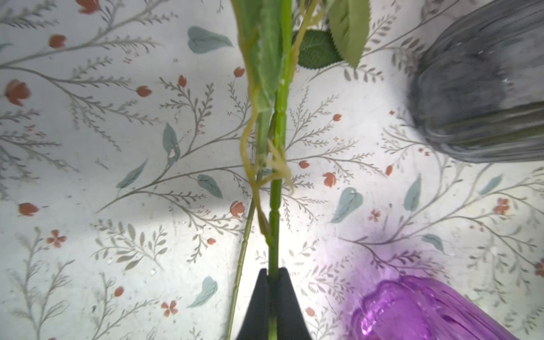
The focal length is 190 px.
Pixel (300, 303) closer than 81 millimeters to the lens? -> nope
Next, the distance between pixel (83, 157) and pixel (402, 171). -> 247 millimeters
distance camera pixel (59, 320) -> 139 millimeters
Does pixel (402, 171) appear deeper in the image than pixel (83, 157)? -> yep
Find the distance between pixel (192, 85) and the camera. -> 140 millimeters
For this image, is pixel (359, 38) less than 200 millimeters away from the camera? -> yep
